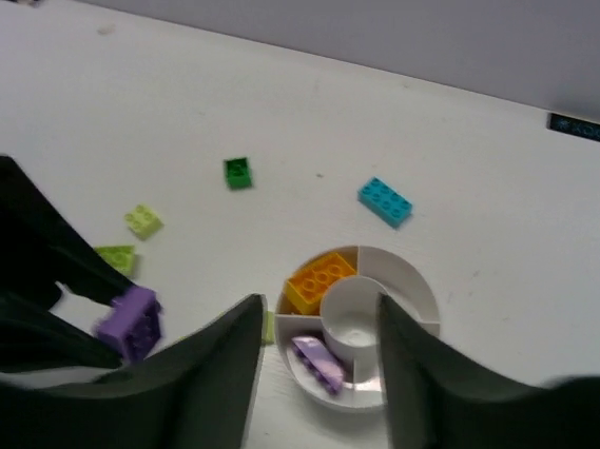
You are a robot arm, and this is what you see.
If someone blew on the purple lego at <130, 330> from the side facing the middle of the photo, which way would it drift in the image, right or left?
left

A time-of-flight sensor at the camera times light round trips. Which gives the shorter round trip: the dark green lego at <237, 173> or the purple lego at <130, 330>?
the purple lego

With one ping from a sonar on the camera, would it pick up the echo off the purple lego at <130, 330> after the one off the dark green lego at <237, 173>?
no

